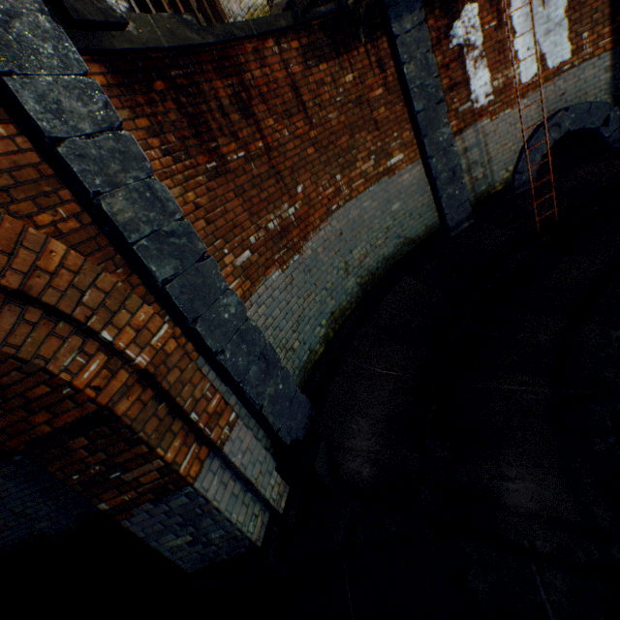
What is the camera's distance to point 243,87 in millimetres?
3867

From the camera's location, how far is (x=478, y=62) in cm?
571

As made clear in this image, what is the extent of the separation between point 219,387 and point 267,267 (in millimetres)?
1643

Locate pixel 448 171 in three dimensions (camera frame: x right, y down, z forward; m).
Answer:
(2.67, -2.67, 6.00)

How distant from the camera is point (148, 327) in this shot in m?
2.37

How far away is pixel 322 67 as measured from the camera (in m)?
4.64

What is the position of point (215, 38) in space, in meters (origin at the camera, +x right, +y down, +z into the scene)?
(-1.07, -3.06, 3.50)

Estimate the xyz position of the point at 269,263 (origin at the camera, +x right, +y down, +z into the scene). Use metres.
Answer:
(-0.52, -0.61, 4.02)

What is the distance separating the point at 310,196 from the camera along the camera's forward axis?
4664 millimetres

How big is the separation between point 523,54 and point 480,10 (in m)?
1.19

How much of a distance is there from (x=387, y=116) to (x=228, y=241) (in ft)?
13.0

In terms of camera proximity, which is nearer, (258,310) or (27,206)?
(27,206)

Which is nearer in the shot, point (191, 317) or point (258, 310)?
point (191, 317)

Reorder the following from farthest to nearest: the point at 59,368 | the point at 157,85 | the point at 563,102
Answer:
the point at 563,102, the point at 157,85, the point at 59,368

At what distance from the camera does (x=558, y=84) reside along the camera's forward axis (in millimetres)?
6043

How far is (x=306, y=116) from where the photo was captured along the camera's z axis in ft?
14.9

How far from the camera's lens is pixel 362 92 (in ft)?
16.7

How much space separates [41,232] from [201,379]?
1533 mm

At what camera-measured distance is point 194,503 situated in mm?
2680

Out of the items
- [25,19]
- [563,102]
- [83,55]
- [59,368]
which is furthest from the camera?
[563,102]

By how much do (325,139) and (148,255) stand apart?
354cm

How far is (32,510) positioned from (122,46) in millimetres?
5072
